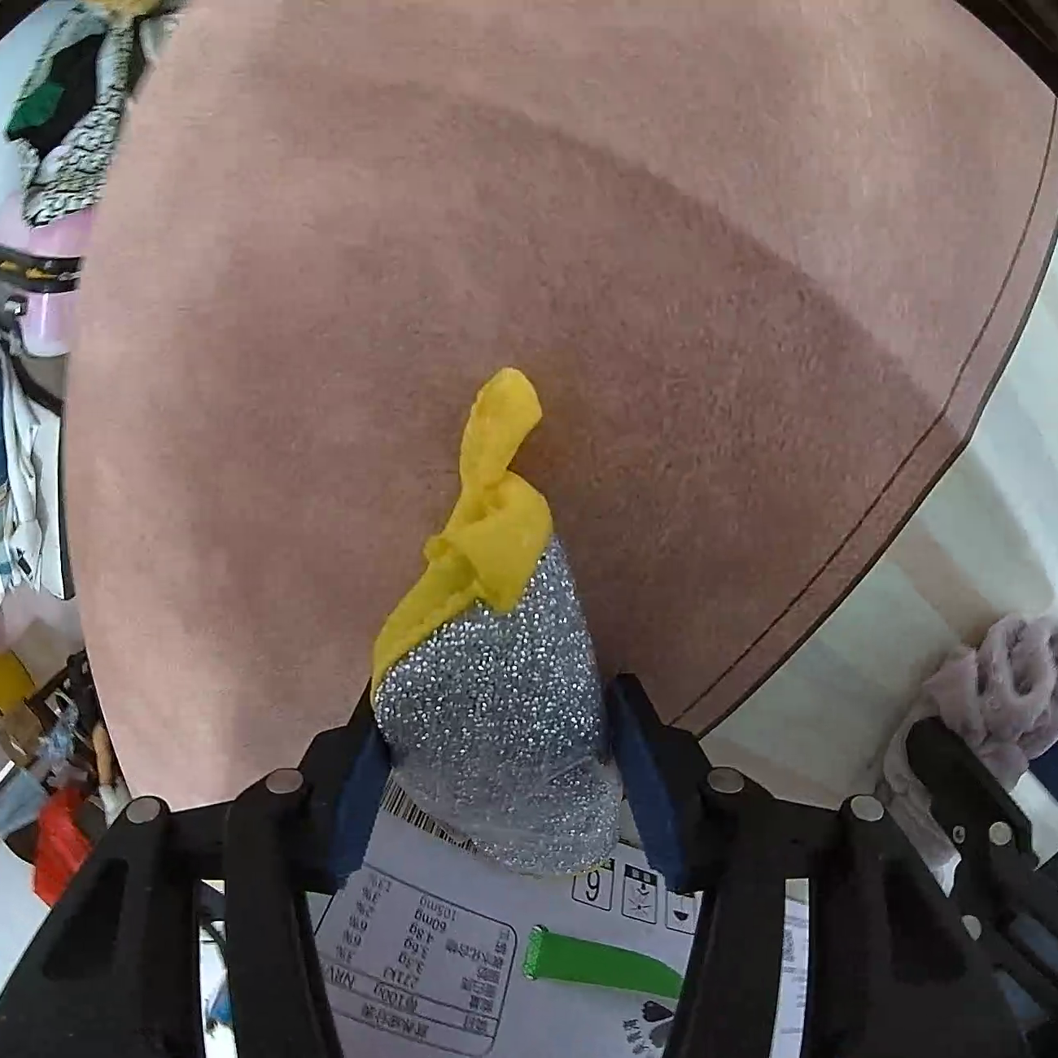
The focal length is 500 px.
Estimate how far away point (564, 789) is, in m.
0.098
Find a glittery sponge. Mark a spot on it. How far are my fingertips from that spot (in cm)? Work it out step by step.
Where the fingertips would meet: at (501, 681), depth ~ 13.1 cm
Glittery sponge: at (498, 725), depth ~ 8.9 cm
Ahead = object depth - fingertip depth = 8.9 - 13.1 = -4.2 cm
Right of the fingertips ~ 0.0 cm
Down from the fingertips ~ -0.3 cm
Total distance = sqrt(ahead**2 + right**2 + down**2) = sqrt((-4.2)**2 + 0.0**2 + (-0.3)**2) = 4.2 cm
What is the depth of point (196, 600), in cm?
13.9
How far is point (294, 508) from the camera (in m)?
0.114
